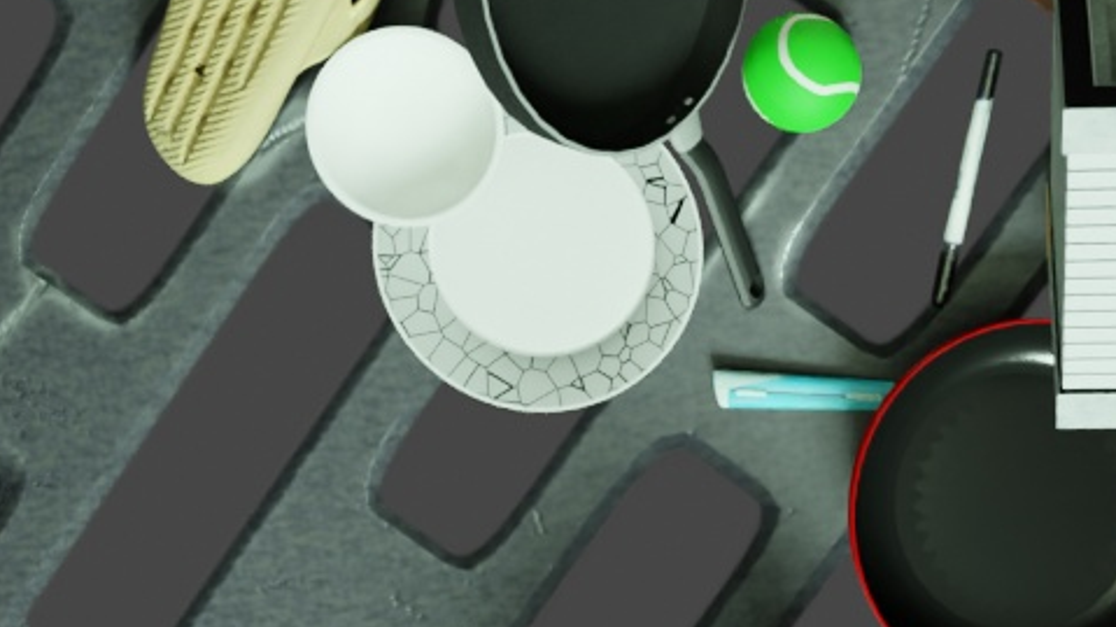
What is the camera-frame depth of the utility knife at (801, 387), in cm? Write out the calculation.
Edge pixels: (712, 389), (884, 399)
Physical span across the view ≈ 9.8 cm
Apparent span = √((884 - 712)² + (399 - 389)²) = 172 px
Focal length ≈ 2140 px
Depth = focal length × physical span / apparent span = 2140 × 9.8 / 172 = 121.9 cm
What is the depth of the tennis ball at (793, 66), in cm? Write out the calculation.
Edge pixels: (739, 72), (862, 72)
Physical span across the view ≈ 6.8 cm
Apparent span = 862 - 739 = 123 px
Depth = focal length × physical span / apparent span = 2140 × 6.8 / 123 = 118.3 cm
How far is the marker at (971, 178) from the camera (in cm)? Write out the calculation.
Edge pixels: (996, 48), (938, 307)
Physical span across the view ≈ 15.0 cm
Apparent span = √((996 - 938)² + (307 - 48)²) = 265 px
Depth = focal length × physical span / apparent span = 2140 × 15.0 / 265 = 121.1 cm
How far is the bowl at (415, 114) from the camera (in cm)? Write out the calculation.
Edge pixels: (303, 126), (504, 126)
Physical span across the view ≈ 11.1 cm
Apparent span = 504 - 303 = 201 px
Depth = focal length × physical span / apparent span = 2140 × 11.1 / 201 = 118.2 cm
